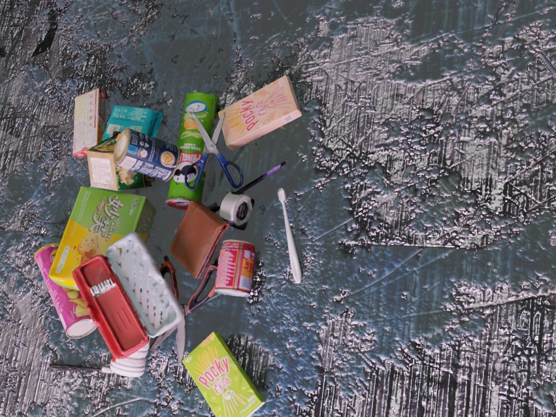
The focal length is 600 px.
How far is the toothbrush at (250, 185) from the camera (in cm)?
115.1
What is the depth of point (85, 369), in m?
1.238
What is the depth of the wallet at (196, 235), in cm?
112.7
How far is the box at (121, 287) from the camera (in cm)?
111.2
